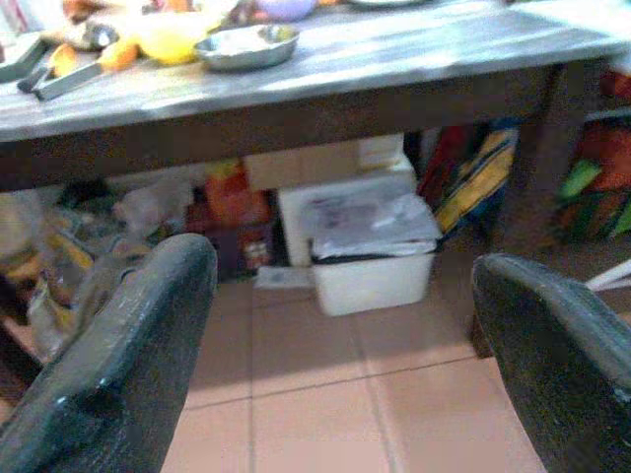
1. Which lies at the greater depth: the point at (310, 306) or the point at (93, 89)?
My answer is the point at (310, 306).
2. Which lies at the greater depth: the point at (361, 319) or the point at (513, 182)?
My answer is the point at (361, 319).
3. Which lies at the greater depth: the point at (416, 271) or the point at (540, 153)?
My answer is the point at (416, 271).
